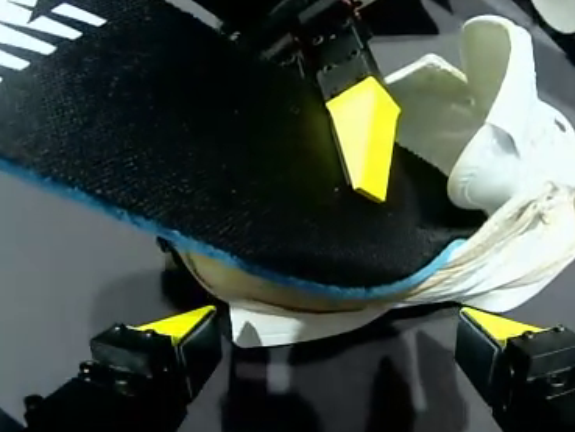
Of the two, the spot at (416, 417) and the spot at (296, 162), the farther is the spot at (416, 417).
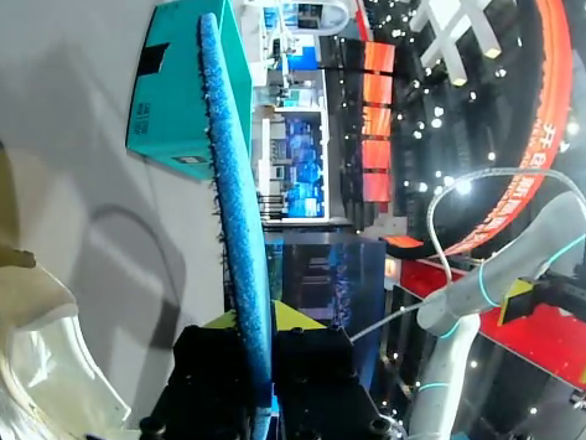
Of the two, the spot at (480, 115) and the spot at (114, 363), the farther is the spot at (480, 115).
